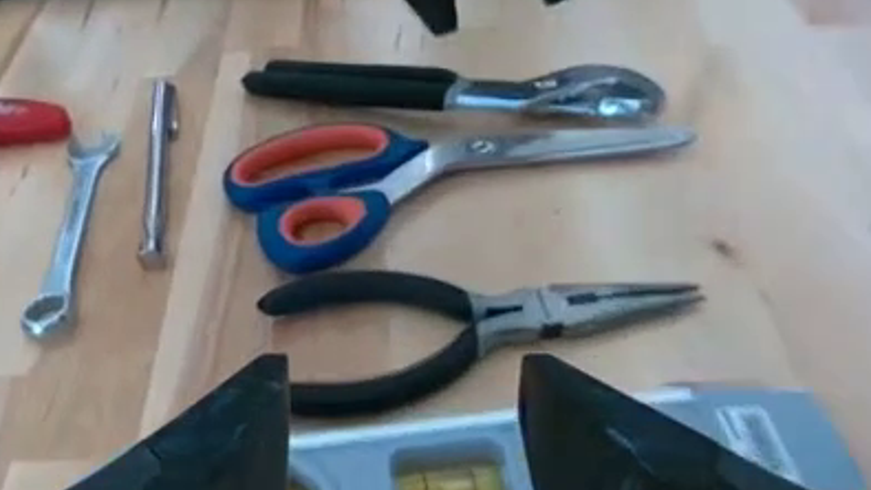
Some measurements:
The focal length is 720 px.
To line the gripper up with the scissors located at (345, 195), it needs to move 1.0 cm to the left.
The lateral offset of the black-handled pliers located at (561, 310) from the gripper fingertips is 6.5 cm to the right.
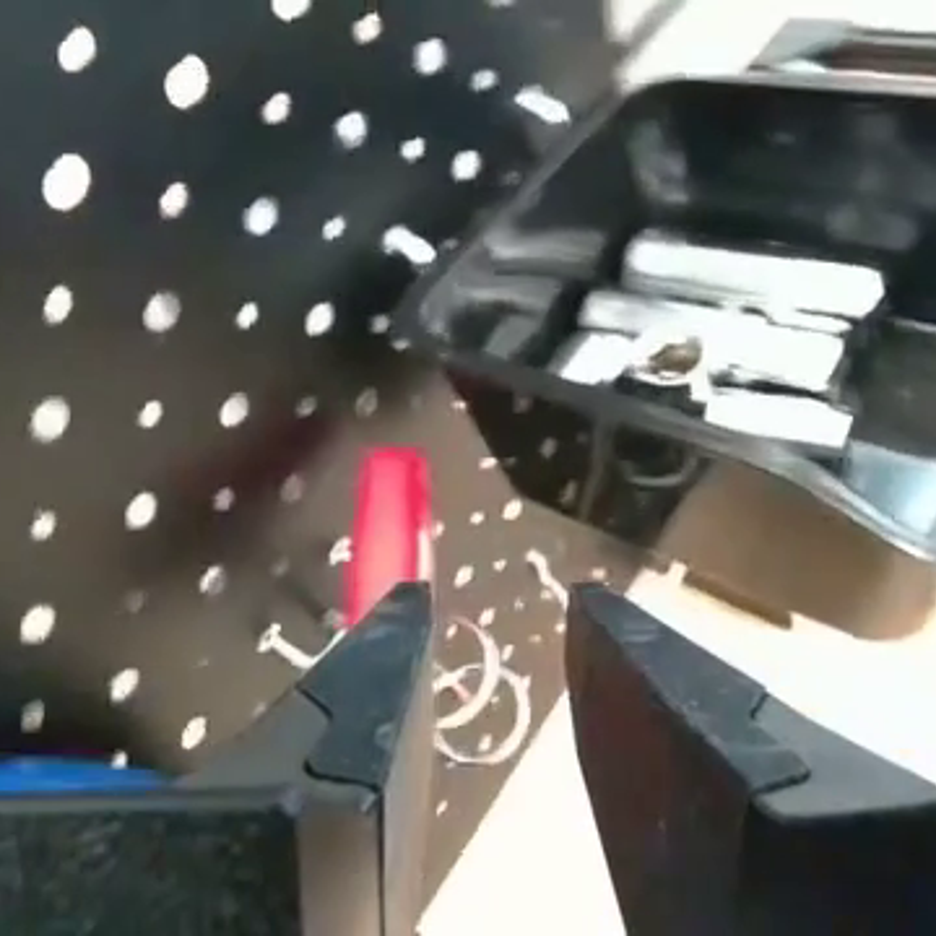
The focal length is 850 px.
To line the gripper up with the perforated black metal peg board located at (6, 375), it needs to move 7.5 cm to the left.
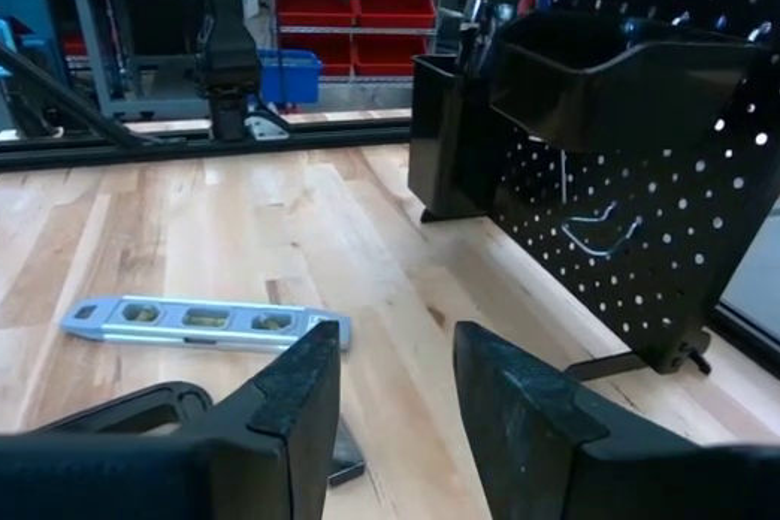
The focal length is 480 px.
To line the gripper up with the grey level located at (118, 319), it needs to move 19.5 cm to the left.
